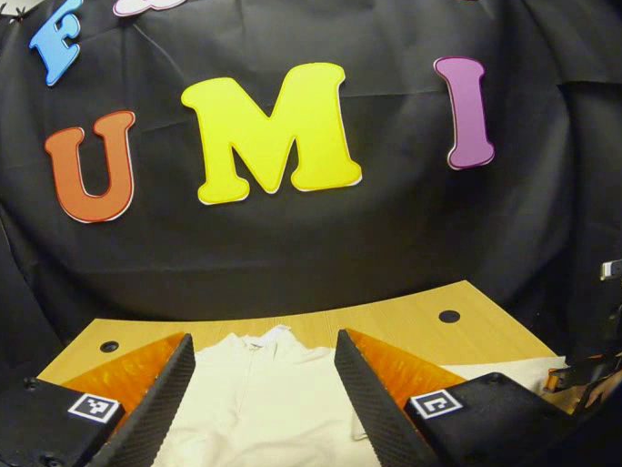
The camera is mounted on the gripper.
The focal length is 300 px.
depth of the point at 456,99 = 0.55 meters
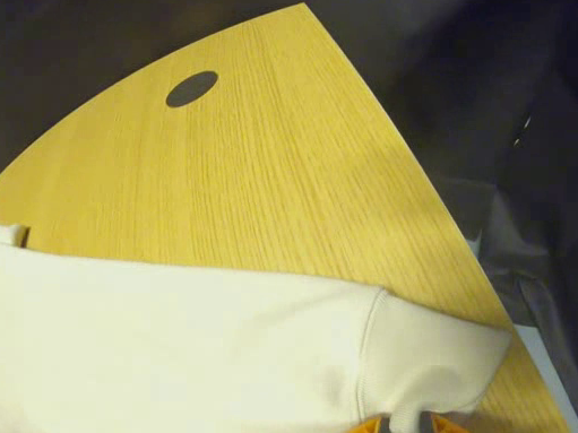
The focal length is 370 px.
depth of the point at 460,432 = 0.10 meters
